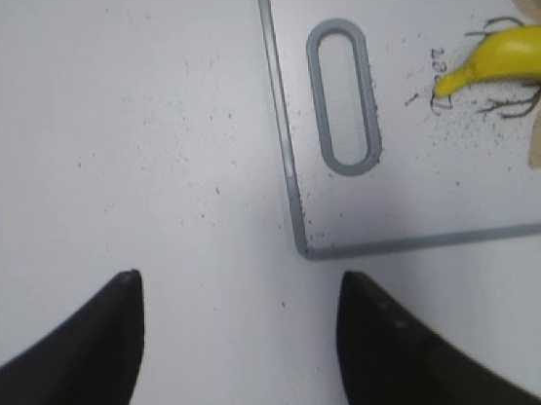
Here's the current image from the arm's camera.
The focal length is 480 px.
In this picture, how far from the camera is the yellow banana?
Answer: 29.1 cm
